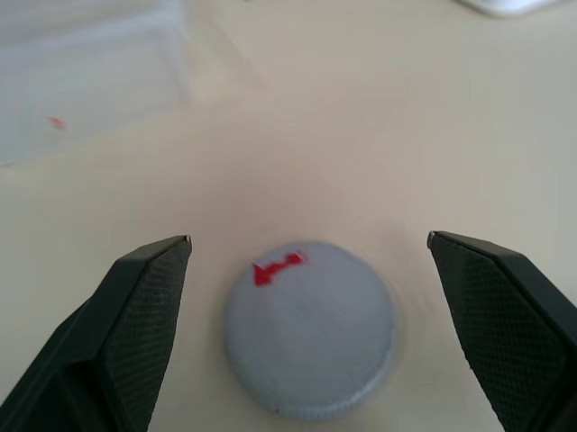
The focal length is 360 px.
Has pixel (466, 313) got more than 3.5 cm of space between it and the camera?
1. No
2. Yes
2
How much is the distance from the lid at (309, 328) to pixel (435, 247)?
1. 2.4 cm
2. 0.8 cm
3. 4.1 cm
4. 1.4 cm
3
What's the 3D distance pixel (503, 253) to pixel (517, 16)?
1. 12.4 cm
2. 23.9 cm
2
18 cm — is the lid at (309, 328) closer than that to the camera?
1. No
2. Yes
2
